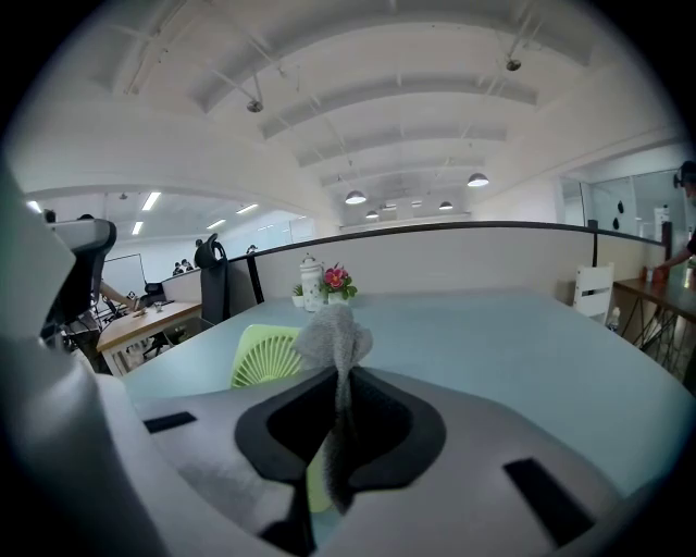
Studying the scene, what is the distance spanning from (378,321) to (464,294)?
350mm

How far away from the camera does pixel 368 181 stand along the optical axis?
4.99 m

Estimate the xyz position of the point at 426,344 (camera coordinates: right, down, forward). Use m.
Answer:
(0.157, 0.123, 0.300)

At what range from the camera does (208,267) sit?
2.555 feet

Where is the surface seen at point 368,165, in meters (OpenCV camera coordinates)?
(0.577, -3.470, 4.236)

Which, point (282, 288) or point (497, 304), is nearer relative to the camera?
point (497, 304)

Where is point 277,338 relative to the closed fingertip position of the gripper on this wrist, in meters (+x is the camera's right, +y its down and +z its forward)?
(-0.063, 0.002, 0.043)

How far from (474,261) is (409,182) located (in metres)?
5.94

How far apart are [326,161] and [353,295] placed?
465.3 centimetres

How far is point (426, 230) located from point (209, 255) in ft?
3.42

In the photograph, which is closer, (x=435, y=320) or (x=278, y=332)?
(x=278, y=332)

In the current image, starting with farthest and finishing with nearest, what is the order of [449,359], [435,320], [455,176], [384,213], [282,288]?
[384,213], [455,176], [282,288], [435,320], [449,359]

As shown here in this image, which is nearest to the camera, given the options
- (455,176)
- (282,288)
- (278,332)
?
(278,332)

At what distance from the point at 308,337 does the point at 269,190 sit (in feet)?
12.29

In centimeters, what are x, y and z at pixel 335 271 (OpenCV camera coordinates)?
(-3.8, -3.4, 47.8)

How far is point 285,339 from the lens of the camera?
0.480ft

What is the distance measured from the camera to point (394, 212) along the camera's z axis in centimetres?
558.6

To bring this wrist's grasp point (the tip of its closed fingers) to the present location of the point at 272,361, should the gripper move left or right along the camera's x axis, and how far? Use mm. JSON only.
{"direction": "left", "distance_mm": 66}

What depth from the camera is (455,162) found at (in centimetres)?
381.0

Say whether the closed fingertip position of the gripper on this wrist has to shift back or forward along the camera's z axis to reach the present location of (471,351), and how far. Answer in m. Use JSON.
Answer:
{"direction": "forward", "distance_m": 0.140}

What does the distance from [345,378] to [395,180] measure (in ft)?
21.07

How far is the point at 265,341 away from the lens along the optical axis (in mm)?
150

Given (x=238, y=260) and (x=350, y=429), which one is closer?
(x=350, y=429)

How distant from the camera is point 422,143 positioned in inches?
125.55

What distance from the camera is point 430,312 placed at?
433mm

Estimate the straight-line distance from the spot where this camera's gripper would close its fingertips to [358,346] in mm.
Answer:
17

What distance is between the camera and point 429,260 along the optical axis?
1.883 ft
